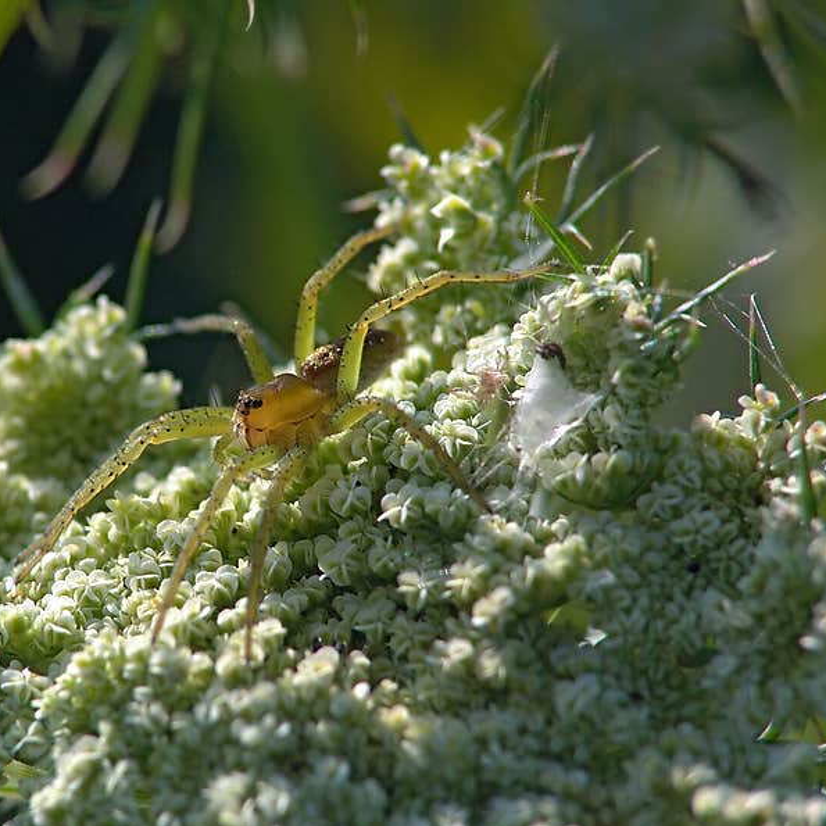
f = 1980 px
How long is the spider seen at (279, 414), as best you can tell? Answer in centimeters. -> approx. 2.9 cm
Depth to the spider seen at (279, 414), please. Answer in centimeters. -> approx. 9.0 cm
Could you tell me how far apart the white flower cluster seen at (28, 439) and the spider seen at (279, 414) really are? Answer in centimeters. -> approx. 1.5 cm
